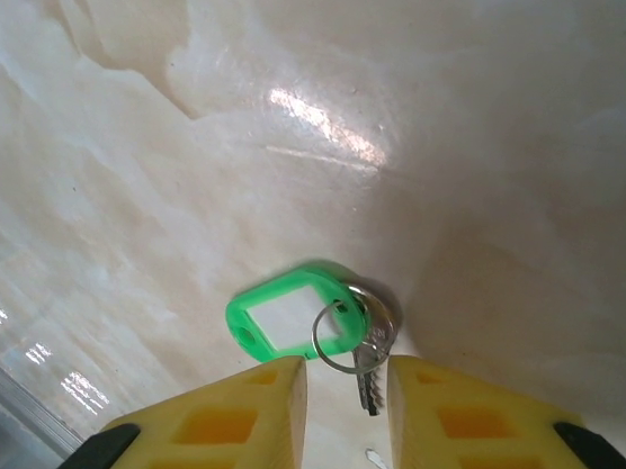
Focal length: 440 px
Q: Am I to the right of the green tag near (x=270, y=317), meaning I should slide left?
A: Yes.
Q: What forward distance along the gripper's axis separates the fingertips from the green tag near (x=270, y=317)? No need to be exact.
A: Roughly 0.02 meters ahead of the tips.
